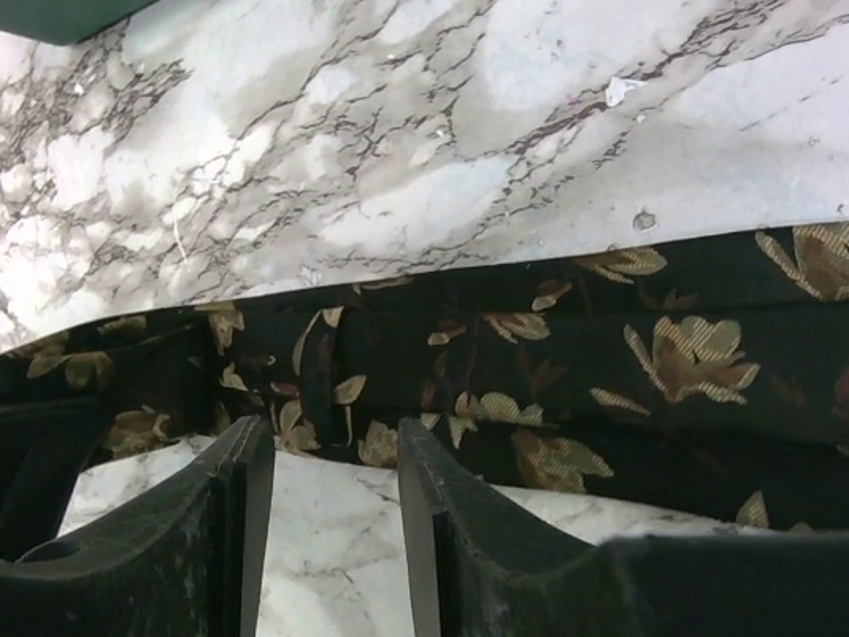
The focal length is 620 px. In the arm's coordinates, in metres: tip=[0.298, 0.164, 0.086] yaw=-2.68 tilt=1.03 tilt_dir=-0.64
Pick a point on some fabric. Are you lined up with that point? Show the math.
Fabric: at (679, 374)
Where the gripper would land if it went straight down: (454, 414)
Error right in the image: about 0.066 m
Error up in the image: about 0.013 m
Image right, in the arm's axes = (cos(yaw), sin(yaw)) = (cos(-2.68), sin(-2.68)) = (-0.895, -0.445)
Image up, in the arm's axes = (-sin(yaw), cos(yaw)) = (0.445, -0.895)
Move = error right * image right + error up * image up = 0.066 * (-0.895, -0.445) + 0.013 * (0.445, -0.895) = (-0.053, -0.041) m
Goal = tip + move = (0.298, 0.164) + (-0.053, -0.041) = (0.245, 0.123) m
Length of the move = sqrt((-0.053)^2 + (-0.041)^2) = 0.067 m
Lined up (within 0.02 m)? 0.067 >= 0.02, so no
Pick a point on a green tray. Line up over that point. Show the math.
Green tray: at (59, 7)
Where the gripper would land if it went straight down: (454, 414)
Error right in the image: about -0.181 m
Error up in the image: about 0.181 m
Image right, in the arm's axes = (cos(yaw), sin(yaw)) = (cos(-2.68), sin(-2.68)) = (-0.895, -0.445)
Image up, in the arm's axes = (-sin(yaw), cos(yaw)) = (0.445, -0.895)
Move = error right * image right + error up * image up = -0.181 * (-0.895, -0.445) + 0.181 * (0.445, -0.895) = (0.243, -0.081) m
Goal = tip + move = (0.298, 0.164) + (0.243, -0.081) = (0.541, 0.083) m
Length of the move = sqrt(0.243^2 + (-0.081)^2) = 0.256 m
Lined up before the move (within 0.02 m)? 0.256 >= 0.02, so no
